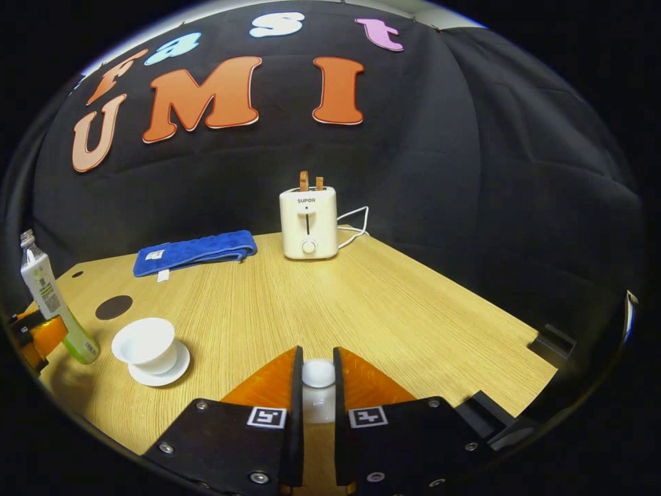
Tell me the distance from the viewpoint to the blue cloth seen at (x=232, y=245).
Approximately 0.545 meters.
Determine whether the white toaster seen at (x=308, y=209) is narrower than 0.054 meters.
No.
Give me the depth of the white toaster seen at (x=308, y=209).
The camera is 0.454 meters from the white toaster seen at (x=308, y=209).
